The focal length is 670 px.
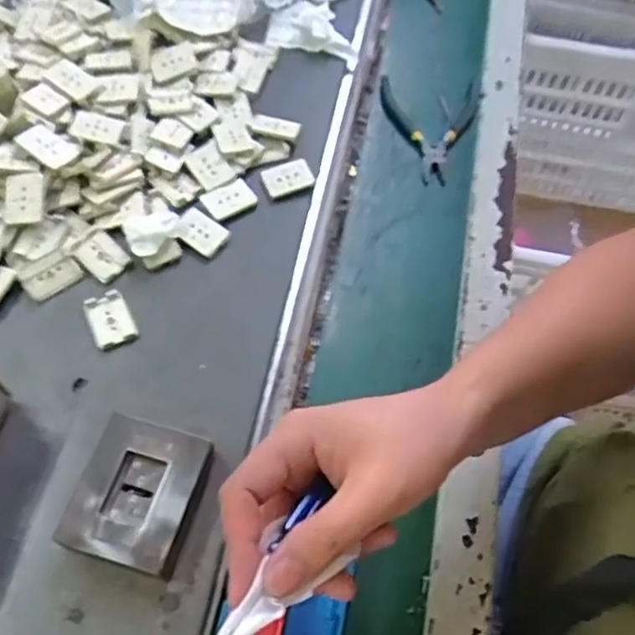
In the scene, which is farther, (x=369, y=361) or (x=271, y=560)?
(x=369, y=361)

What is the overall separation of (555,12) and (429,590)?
1.560m

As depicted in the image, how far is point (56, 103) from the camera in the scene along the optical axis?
506 mm

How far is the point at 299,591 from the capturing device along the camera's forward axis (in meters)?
0.266

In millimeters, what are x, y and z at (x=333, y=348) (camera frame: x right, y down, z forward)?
(12, 24, 502)

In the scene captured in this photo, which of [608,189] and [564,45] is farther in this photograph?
[608,189]

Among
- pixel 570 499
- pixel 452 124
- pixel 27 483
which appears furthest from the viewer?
pixel 452 124

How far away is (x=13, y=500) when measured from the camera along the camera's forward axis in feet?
1.329

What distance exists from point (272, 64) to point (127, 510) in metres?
0.394

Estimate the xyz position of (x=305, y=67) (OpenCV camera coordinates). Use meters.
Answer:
(-0.011, -0.224, 0.595)

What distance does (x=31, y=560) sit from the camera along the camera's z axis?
1.272 ft

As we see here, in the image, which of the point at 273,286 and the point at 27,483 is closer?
the point at 27,483

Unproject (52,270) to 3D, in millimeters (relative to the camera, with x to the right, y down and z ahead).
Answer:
(-187, -33, 469)

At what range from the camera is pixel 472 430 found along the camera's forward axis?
310 mm

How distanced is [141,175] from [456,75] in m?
0.334

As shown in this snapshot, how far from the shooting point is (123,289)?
467mm

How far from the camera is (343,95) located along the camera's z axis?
58.1 centimetres

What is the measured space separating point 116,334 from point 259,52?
0.292 m

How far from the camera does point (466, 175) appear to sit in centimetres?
59.0

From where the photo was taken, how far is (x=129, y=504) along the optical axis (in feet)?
1.269

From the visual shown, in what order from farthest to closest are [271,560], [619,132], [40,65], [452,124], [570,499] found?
[619,132]
[452,124]
[40,65]
[570,499]
[271,560]

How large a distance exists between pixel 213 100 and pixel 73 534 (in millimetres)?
350

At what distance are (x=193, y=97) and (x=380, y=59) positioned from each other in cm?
21.9
